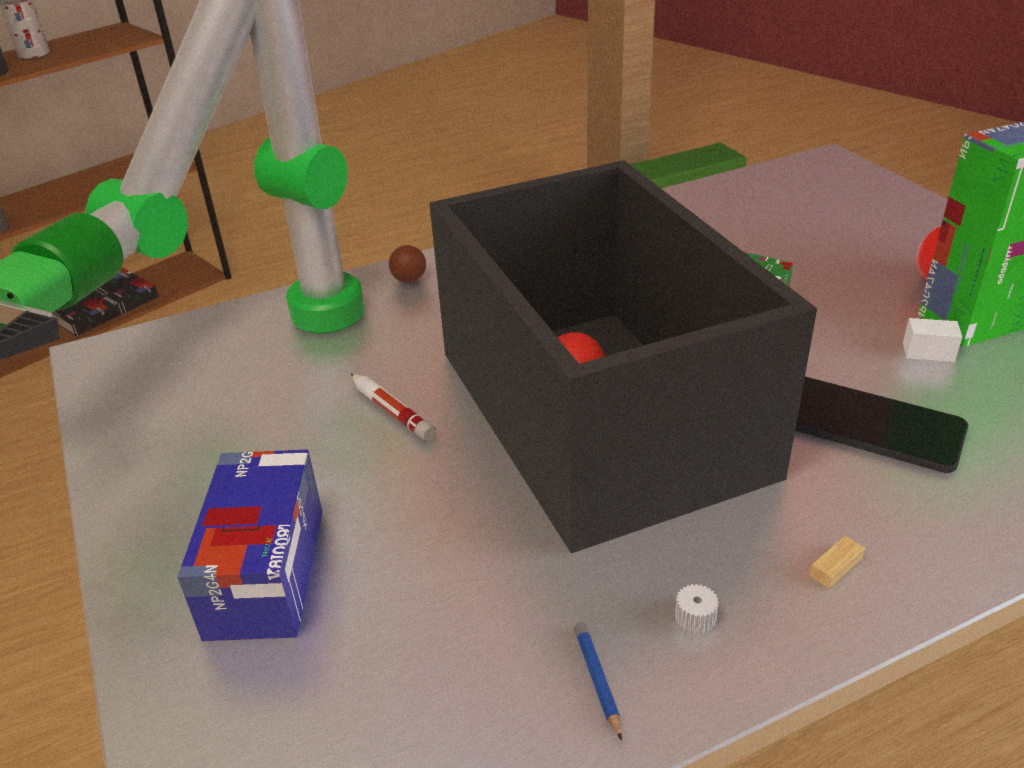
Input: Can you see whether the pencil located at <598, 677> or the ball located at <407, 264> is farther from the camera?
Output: The ball sits farther back.
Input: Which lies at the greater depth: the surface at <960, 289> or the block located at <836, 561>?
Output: Farther: the surface at <960, 289>
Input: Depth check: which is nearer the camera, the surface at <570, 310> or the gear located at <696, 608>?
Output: Pretty sure it's the gear located at <696, 608>.
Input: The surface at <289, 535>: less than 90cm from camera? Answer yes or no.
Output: Yes.
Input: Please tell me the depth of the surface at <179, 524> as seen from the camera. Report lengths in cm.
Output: Its depth is about 77.5cm.
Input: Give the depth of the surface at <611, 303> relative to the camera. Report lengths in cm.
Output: Roughly 98.6cm from the viewpoint.
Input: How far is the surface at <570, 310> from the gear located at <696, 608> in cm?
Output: I get 39.5cm.
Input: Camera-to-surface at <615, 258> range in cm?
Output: Its depth is about 95.5cm.
